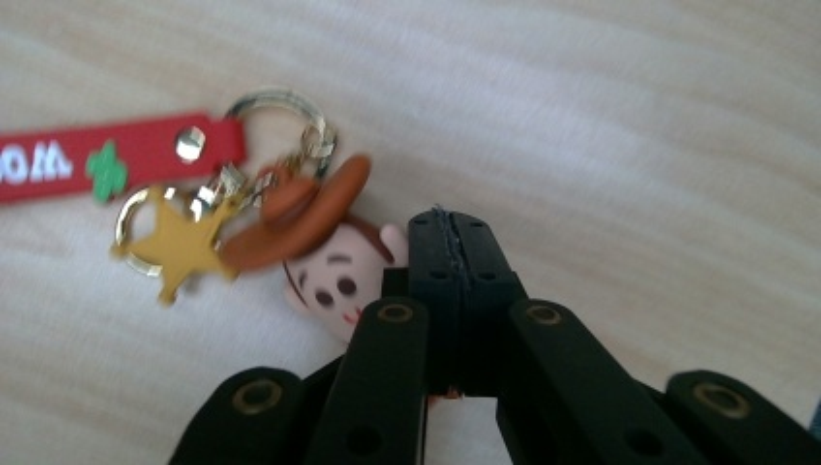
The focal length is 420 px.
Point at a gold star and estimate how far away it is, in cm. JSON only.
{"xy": [179, 247], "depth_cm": 11.0}
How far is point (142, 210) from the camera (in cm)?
11.2
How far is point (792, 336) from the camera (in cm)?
13.2
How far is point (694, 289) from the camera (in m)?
0.128
